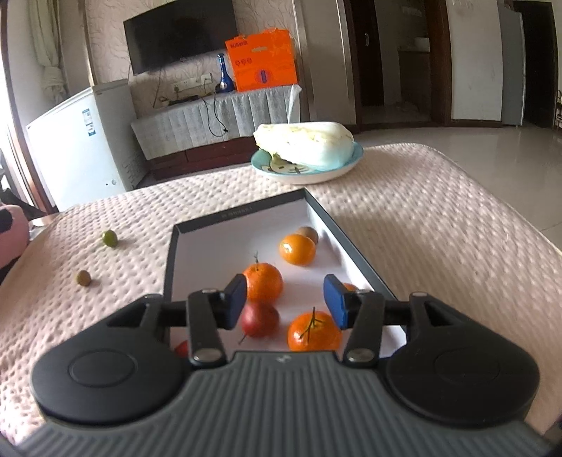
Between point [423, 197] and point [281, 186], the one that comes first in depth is point [423, 197].
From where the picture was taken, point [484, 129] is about 208 centimeters away.
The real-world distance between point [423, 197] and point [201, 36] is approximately 201 centimeters.
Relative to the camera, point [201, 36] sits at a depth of 157 centimeters.
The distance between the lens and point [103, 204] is 50 centimeters.
